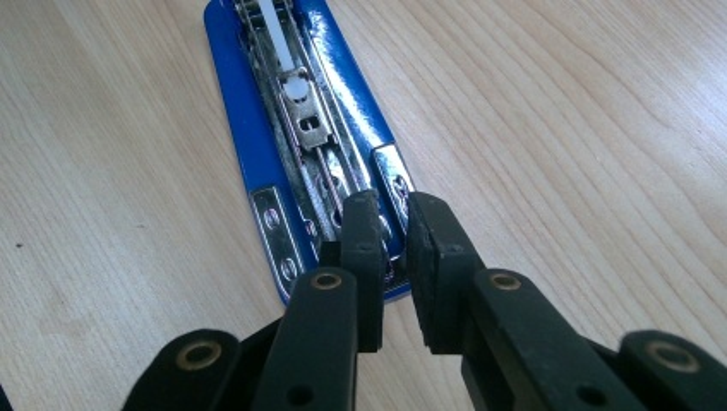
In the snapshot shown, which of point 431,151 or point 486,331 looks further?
point 431,151

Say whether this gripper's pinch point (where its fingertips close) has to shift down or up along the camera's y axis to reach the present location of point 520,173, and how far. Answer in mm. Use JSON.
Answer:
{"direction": "up", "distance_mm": 21}

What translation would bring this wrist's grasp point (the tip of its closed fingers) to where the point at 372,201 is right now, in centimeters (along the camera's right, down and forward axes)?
(-0.6, -1.0, -1.4)

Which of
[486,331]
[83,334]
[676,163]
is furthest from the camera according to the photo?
[676,163]

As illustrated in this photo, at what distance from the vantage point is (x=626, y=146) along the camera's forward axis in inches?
5.83

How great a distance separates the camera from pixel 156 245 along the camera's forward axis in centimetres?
13.4

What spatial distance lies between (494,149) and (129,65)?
0.494ft

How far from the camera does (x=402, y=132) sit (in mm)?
148

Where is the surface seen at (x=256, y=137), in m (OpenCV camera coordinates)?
(-0.039, -0.026, 0.139)

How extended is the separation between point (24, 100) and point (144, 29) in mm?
53

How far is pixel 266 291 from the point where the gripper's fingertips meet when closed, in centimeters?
5.2

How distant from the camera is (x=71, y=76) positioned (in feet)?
0.485

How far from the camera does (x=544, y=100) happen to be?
0.152 metres

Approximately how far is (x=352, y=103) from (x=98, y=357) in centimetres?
12.5

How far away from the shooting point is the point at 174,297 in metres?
0.130

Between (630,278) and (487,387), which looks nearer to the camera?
(487,387)

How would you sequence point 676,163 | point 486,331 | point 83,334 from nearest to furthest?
point 486,331
point 83,334
point 676,163

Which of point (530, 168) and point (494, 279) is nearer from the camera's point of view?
point (494, 279)

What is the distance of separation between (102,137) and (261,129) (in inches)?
2.47

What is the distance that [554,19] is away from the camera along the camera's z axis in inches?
6.29

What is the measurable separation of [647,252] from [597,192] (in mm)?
28

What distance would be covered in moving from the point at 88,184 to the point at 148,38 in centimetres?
6.4

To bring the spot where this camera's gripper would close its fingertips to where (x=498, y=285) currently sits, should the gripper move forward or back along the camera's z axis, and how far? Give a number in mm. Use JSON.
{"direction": "back", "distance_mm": 44}

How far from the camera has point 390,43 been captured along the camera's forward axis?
155mm

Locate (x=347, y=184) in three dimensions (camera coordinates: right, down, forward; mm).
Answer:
(-5, -7, 122)

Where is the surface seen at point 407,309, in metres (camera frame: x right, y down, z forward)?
(0.016, 0.036, 0.129)

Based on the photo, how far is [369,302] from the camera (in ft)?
0.246
